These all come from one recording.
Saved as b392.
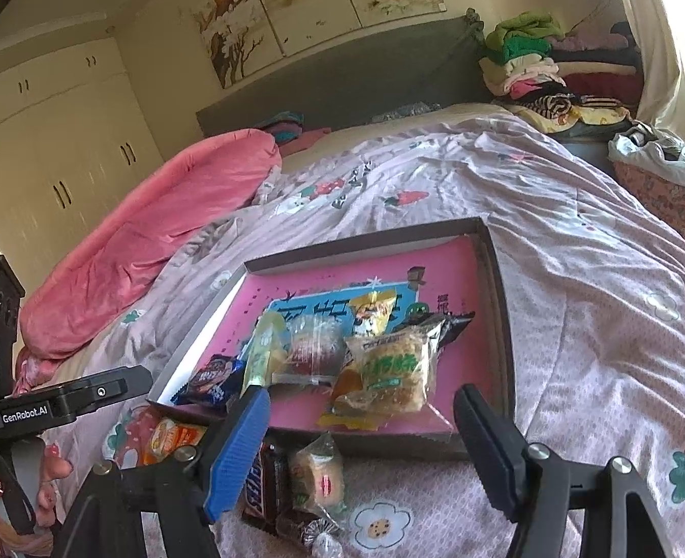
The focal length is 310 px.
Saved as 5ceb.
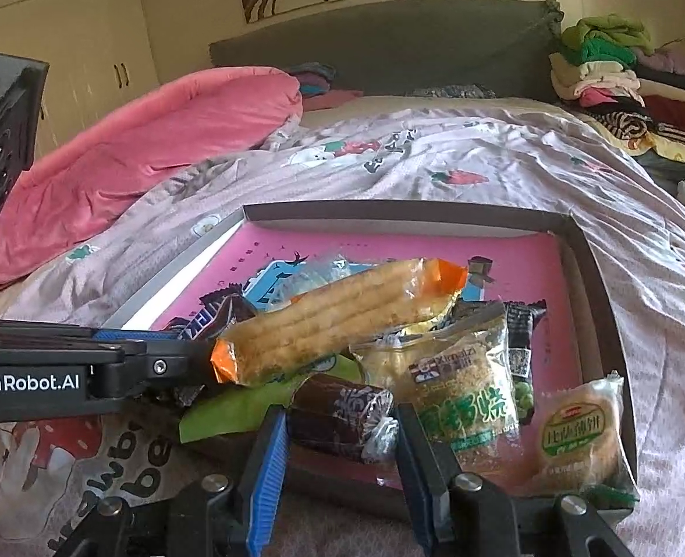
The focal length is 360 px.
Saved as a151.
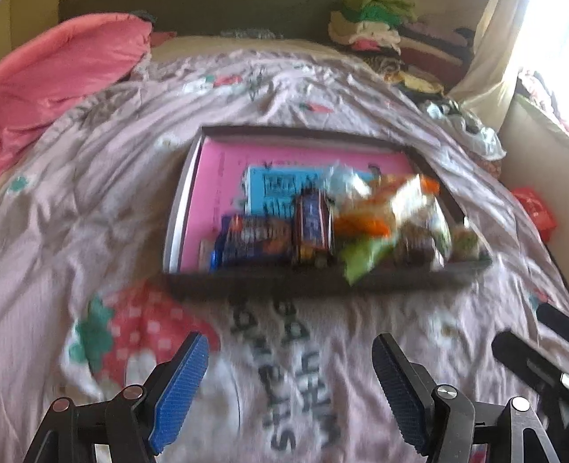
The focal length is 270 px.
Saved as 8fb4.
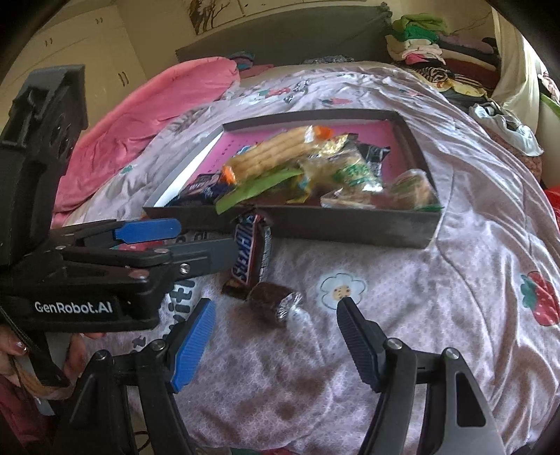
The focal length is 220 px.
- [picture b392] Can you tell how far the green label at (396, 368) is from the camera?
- Somewhere near 156 mm.
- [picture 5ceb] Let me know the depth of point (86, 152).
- About 634 mm.
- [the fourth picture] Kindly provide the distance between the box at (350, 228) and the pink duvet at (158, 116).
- ~786 mm
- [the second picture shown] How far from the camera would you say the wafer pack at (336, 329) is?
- It's about 124 mm away.
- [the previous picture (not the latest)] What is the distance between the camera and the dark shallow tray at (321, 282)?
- Roughly 196 mm from the viewpoint.
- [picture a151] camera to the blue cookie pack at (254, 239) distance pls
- 207 mm or so.
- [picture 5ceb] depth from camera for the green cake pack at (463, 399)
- The green cake pack at (463, 399) sits about 111 mm away.
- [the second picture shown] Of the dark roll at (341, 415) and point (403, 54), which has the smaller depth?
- That's the dark roll at (341, 415).
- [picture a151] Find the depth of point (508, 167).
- Estimated at 1283 mm.
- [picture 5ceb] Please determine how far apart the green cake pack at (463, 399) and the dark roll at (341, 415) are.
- About 43 mm.
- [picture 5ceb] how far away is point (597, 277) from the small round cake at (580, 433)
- The distance is about 114 mm.
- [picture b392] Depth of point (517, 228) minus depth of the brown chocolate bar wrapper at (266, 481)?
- By about 151 mm.
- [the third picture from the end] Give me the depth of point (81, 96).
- About 1811 mm from the camera.
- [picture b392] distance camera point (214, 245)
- Looks like 595 mm.
